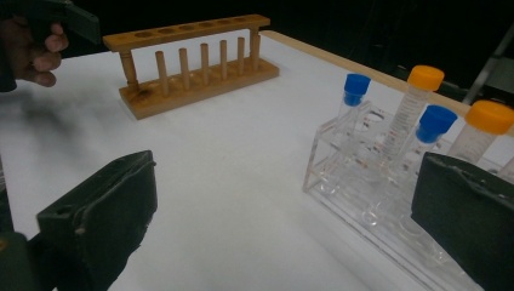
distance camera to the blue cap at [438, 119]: 148 millimetres.
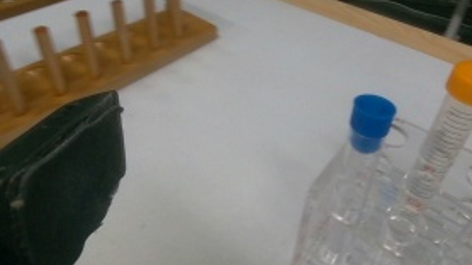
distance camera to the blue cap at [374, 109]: 141 millimetres.
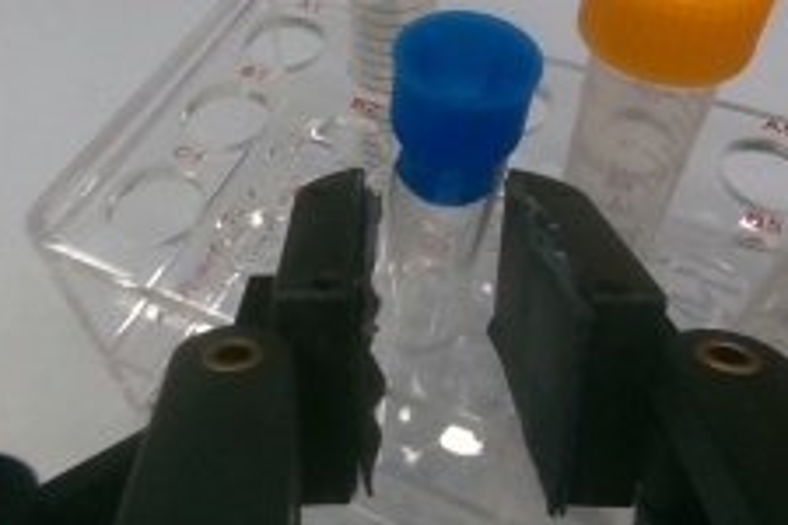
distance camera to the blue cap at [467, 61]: 67 millimetres.
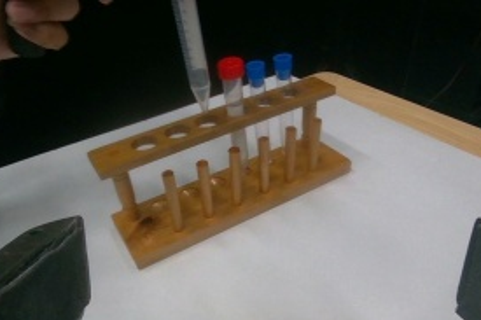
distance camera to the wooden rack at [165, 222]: 344 millimetres.
